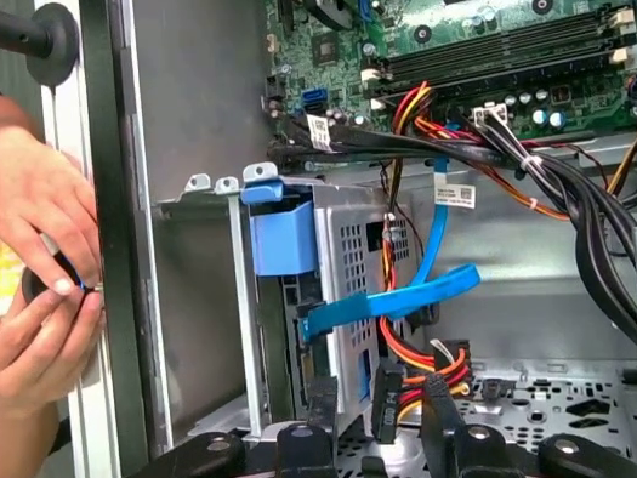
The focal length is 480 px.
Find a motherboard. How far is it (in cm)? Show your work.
Location: (506, 10)
Edges: (267, 25), (636, 25)
Apparent span = 636 − 267 = 369 px
Actual span ≈ 24.6 cm
Depth = focal length × actual span ÷ apparent span = 480 × 24.6 ÷ 369 = 32.0 cm
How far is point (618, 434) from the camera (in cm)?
22.2
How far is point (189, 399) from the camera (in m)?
0.251
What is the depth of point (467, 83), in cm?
27.8
